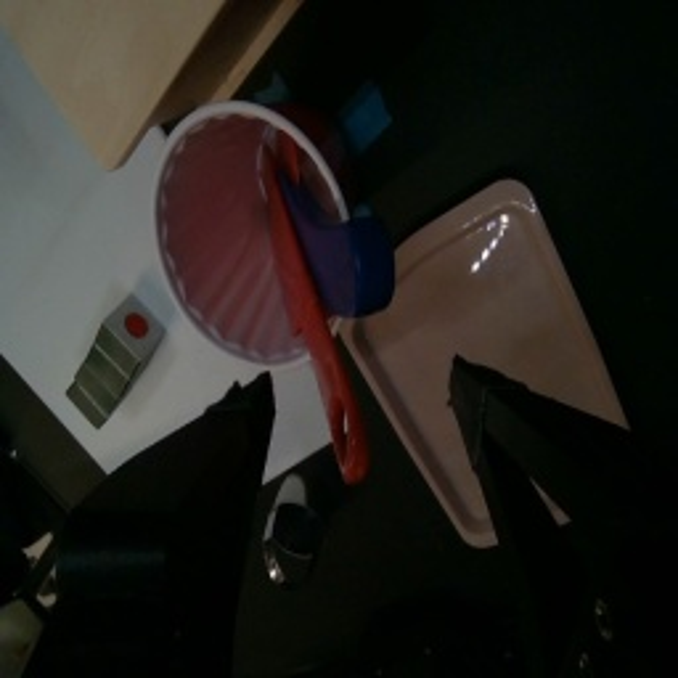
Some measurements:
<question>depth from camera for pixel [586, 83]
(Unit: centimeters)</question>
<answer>22.9 centimeters</answer>
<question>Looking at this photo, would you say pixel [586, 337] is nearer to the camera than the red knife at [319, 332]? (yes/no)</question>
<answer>no</answer>
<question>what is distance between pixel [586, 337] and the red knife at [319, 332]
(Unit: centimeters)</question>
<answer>21.0 centimeters</answer>
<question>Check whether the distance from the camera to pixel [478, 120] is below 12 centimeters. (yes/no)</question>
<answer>no</answer>
